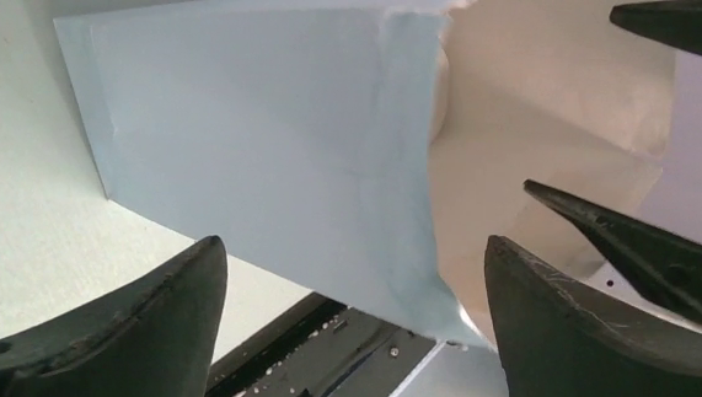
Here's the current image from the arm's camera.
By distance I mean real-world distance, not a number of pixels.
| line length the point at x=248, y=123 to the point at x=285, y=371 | 305 mm |
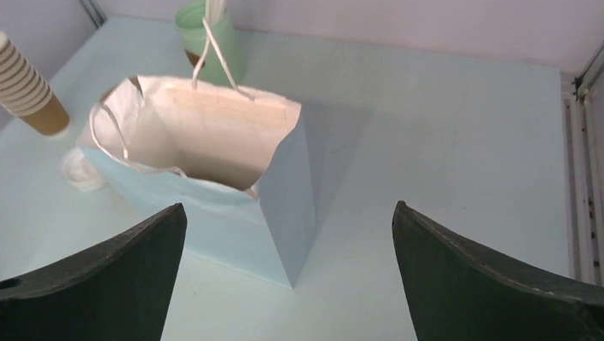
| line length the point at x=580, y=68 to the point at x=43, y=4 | 1202 mm |
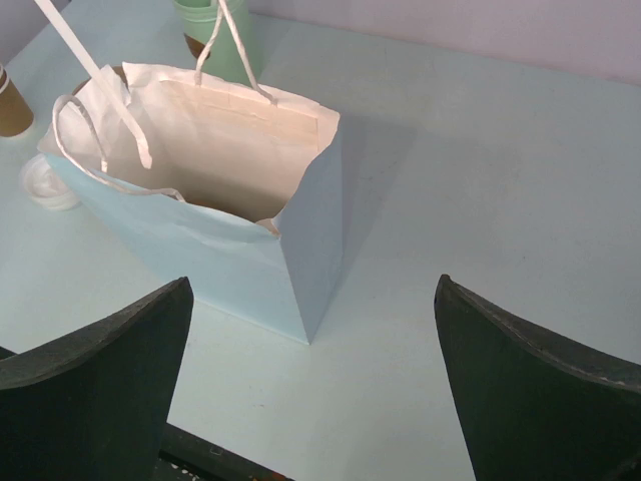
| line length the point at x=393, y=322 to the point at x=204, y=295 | 230 mm |
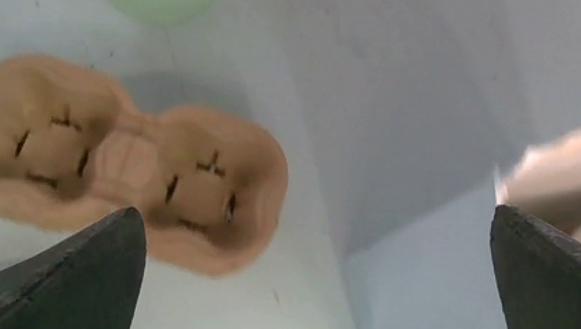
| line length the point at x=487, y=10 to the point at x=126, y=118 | 390 mm |
